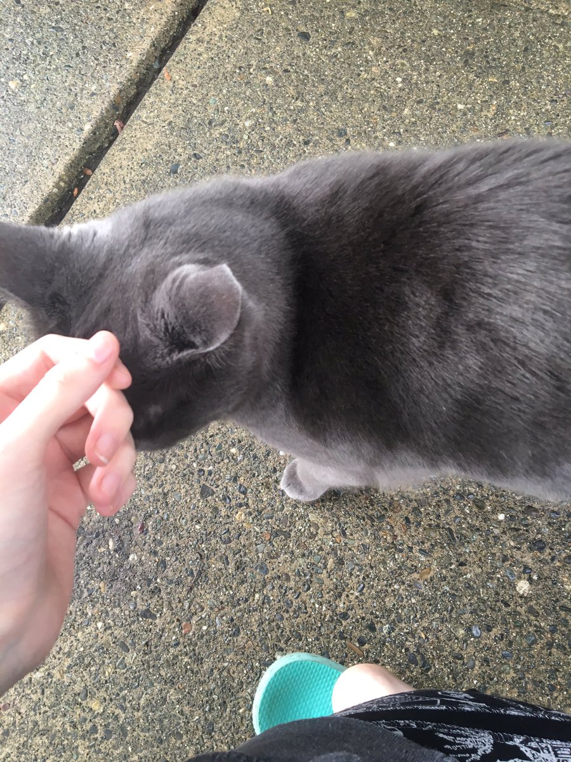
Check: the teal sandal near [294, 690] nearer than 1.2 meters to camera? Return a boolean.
True
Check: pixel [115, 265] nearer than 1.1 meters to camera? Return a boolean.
True
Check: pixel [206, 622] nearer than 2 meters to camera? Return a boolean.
True
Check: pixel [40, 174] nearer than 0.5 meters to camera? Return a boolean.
False
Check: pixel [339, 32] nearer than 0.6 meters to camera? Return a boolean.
False
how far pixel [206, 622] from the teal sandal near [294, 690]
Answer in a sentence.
As the crow flies, pixel [206, 622] to the teal sandal near [294, 690] is 99 millimeters.
